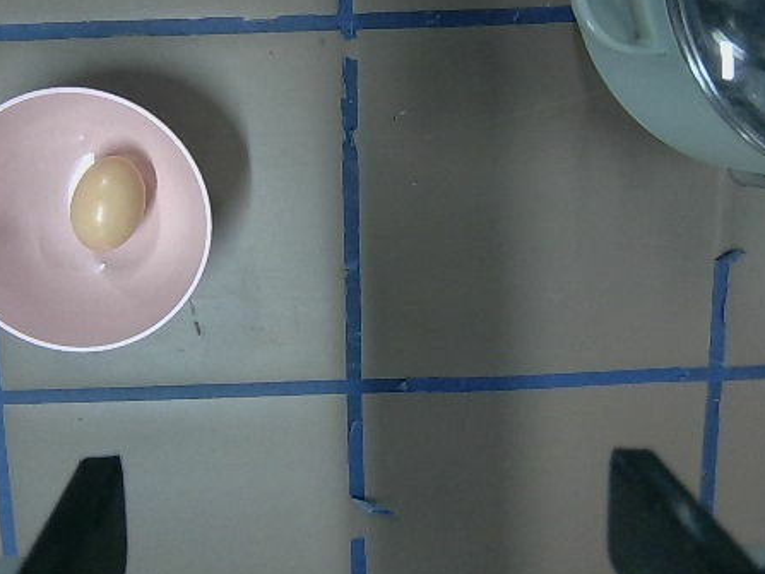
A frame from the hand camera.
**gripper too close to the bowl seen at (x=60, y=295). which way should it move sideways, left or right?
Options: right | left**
right

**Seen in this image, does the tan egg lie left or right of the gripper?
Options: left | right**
left

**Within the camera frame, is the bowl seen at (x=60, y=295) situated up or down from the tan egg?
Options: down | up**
down

